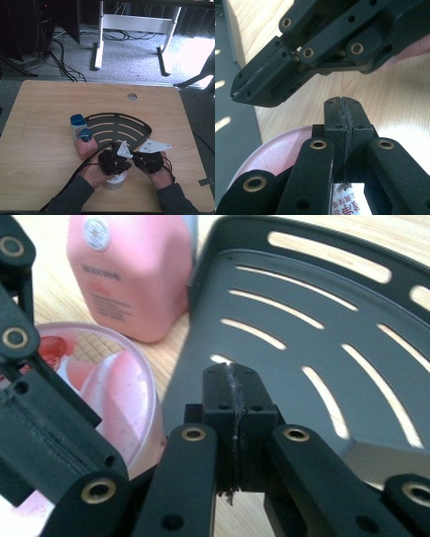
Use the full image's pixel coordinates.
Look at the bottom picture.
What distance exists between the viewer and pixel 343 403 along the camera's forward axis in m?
0.190

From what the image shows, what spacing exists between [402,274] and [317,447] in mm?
227

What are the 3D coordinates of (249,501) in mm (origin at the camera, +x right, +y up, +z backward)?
(18, -65, -153)

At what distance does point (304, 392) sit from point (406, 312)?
12.3 cm

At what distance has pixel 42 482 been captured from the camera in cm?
6.4

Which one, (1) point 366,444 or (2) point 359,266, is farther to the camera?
(2) point 359,266

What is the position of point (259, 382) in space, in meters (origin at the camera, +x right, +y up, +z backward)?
(0.013, -0.002, -0.092)

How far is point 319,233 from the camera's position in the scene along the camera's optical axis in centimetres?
25.9

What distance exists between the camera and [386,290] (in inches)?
9.85

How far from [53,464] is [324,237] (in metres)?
0.273

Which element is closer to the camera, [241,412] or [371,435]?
[241,412]

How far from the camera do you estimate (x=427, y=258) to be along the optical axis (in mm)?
302

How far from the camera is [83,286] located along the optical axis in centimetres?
19.1

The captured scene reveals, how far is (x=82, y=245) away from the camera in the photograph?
164mm

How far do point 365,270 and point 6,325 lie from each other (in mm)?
310

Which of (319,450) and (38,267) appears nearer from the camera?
(319,450)

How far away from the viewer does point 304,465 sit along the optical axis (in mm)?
61
